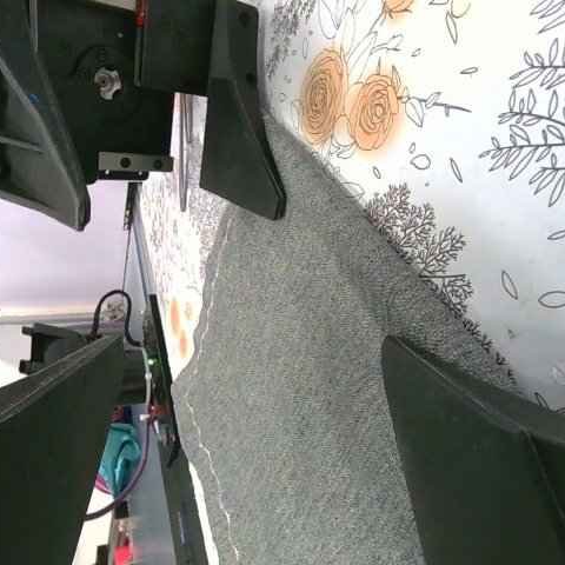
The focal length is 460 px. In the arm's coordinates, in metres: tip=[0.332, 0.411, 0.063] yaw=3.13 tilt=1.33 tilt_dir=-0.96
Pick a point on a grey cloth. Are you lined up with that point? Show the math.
Grey cloth: pixel (280, 400)
Going straight down, the gripper lands at: (365, 342)
Gap right in the picture ≈ -0.069 m
Gap up in the picture ≈ -0.034 m
Picture right, in the arm's axes = (cos(yaw), sin(yaw)) = (cos(3.13), sin(3.13)) = (-1.000, 0.012)
Picture up, in the arm's axes = (-sin(yaw), cos(yaw)) = (-0.012, -1.000)
Move = gap right × picture right + gap up × picture up = -0.069 × (-1.000, 0.012) + (-0.034) × (-0.012, -1.000) = (0.069, 0.033) m
Target = tip + move = (0.332, 0.411) + (0.069, 0.033) = (0.401, 0.444) m
Length of the move = √(0.069² + 0.033²) = 0.076 m
Lined up (within 0.02 m)? 0.076 ≥ 0.02, so no
